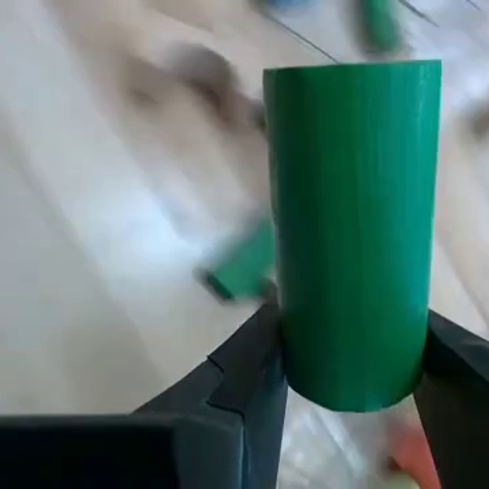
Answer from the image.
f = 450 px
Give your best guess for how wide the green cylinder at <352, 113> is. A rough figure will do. About 3 cm
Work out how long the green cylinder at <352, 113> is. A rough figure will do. About 6 cm
